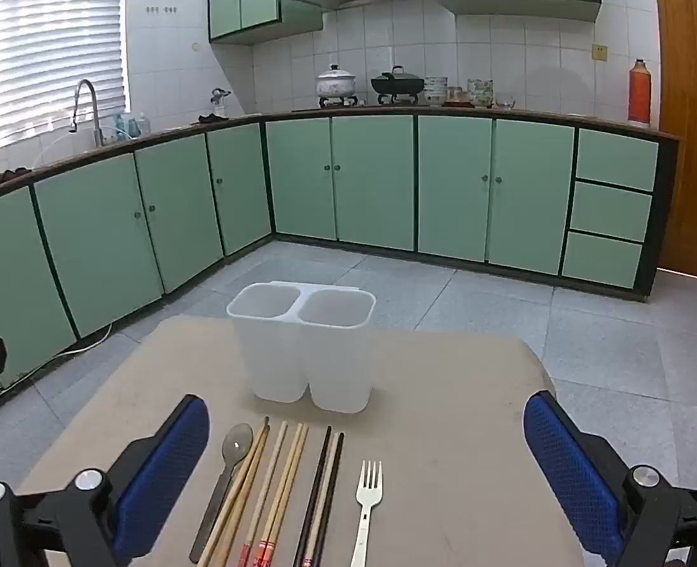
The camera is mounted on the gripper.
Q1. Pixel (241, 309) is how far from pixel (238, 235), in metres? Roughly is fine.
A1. roughly 1.85 m

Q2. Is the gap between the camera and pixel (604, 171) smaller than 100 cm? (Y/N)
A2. N

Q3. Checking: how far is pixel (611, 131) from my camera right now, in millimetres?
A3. roughly 1255 mm

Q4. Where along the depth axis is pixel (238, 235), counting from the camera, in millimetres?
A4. roughly 2171 mm

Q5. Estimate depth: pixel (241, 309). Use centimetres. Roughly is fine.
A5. roughly 42 cm

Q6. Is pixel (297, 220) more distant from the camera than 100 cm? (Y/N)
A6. Y

